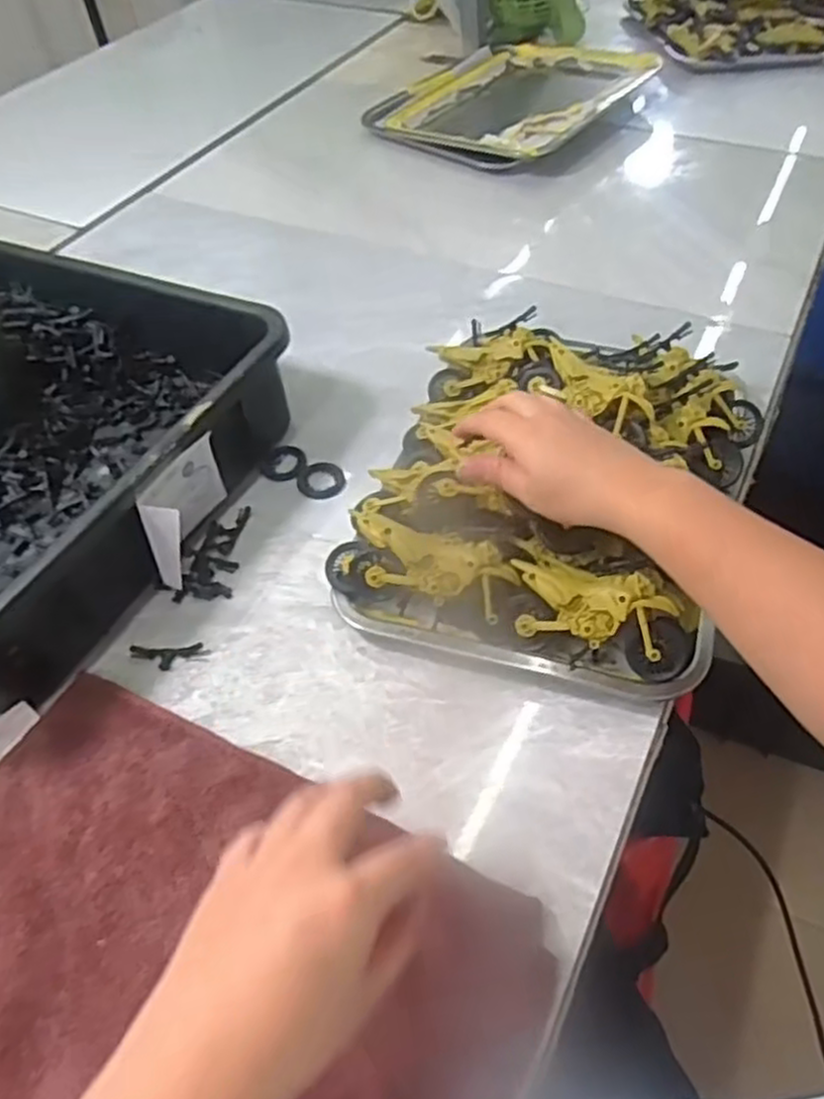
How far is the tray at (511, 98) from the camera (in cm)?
107.7
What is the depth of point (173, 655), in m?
0.524
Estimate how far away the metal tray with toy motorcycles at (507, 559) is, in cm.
58.0
